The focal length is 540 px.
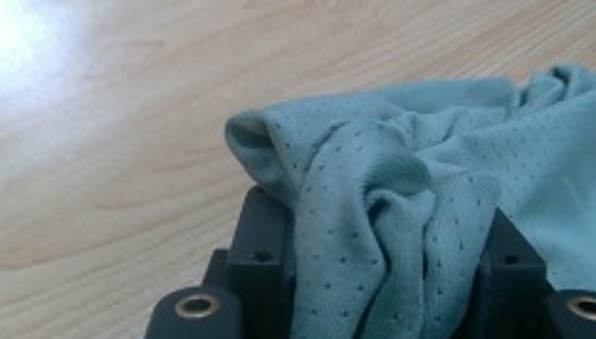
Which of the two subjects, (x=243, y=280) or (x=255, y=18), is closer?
(x=243, y=280)

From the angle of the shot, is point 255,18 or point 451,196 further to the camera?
point 255,18

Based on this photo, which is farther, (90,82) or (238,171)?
(90,82)

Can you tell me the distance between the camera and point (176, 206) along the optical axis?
0.514 feet

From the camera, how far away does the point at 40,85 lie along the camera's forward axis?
0.19 metres

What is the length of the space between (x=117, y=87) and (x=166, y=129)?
0.088ft

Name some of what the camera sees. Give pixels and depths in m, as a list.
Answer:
- cloth (387, 226): 0.083 m

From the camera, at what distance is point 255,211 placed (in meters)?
0.09

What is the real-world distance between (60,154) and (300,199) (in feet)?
0.35

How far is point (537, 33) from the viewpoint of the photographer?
219 mm

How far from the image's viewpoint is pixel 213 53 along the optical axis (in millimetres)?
201

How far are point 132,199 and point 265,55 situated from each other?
0.250 ft

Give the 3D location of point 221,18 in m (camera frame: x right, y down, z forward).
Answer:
(-0.030, -0.059, 0.215)

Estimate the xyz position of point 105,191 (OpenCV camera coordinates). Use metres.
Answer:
(-0.056, 0.007, 0.159)

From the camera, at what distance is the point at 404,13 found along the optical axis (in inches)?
8.79

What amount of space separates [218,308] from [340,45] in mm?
154

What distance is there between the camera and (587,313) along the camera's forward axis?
6.9cm

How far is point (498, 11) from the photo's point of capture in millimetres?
228
